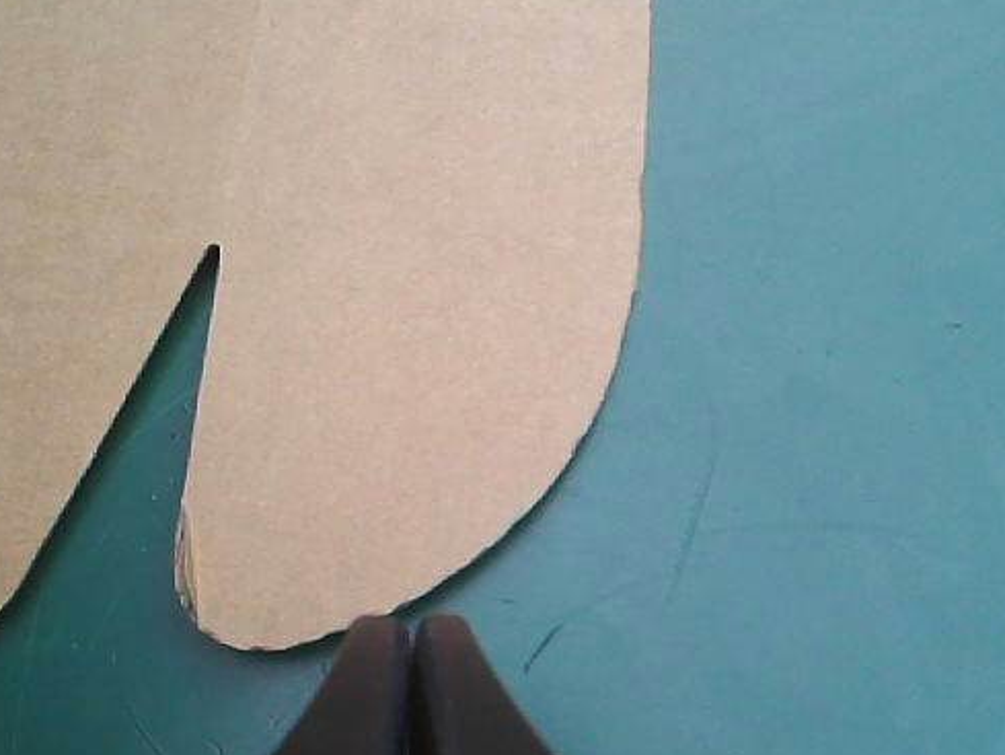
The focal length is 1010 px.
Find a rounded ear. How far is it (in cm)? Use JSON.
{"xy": [420, 385], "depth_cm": 22.1}
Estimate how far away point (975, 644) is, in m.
0.20
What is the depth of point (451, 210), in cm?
23.6
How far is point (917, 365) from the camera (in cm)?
21.9
